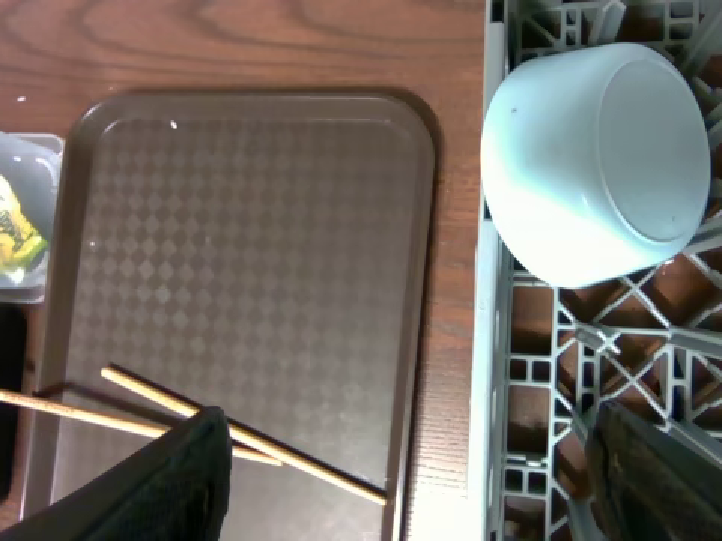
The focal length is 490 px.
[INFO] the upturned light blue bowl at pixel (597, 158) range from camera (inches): 7
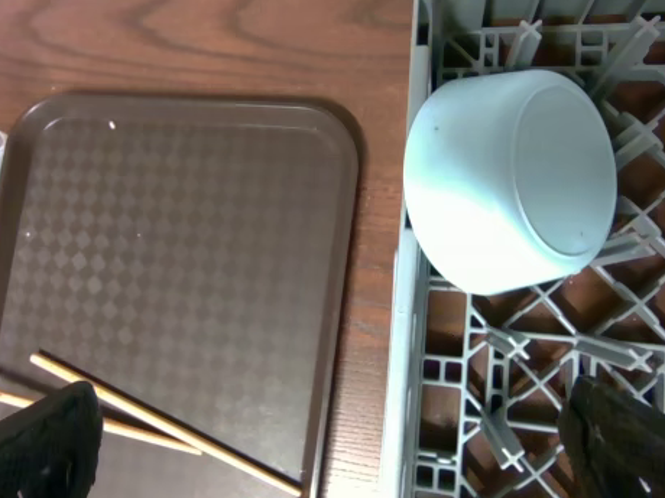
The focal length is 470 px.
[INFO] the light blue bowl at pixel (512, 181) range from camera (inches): 8
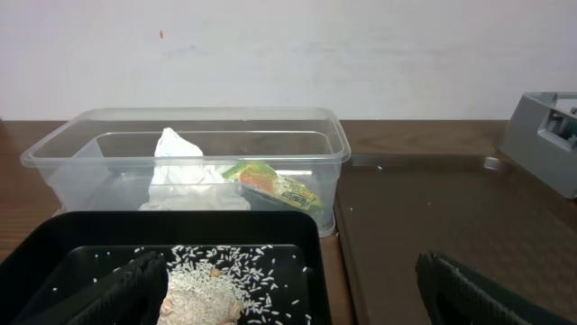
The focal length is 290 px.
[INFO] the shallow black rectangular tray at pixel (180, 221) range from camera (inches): 12
